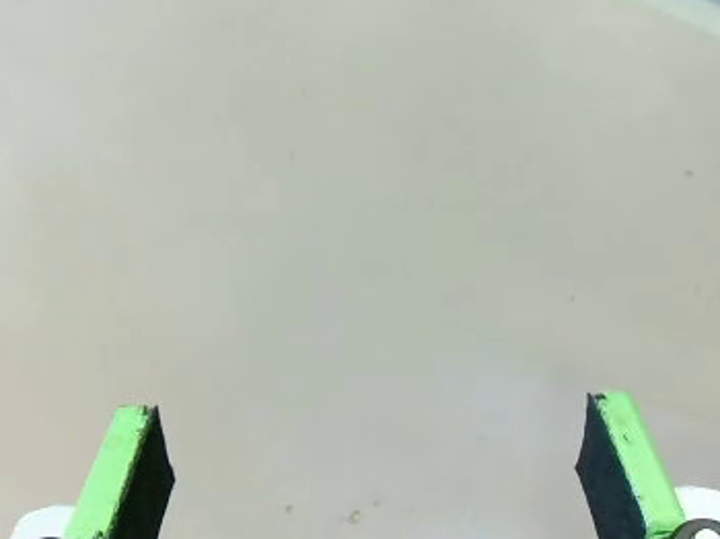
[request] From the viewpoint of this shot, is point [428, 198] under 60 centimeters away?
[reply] yes
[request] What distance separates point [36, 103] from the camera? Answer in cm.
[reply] Maybe 48.6 centimeters.
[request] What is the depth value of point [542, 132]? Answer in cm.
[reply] Roughly 35.9 centimeters from the viewpoint.
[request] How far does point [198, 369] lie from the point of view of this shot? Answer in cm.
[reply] The depth is 32.8 centimeters.
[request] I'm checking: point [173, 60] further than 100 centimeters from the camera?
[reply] no
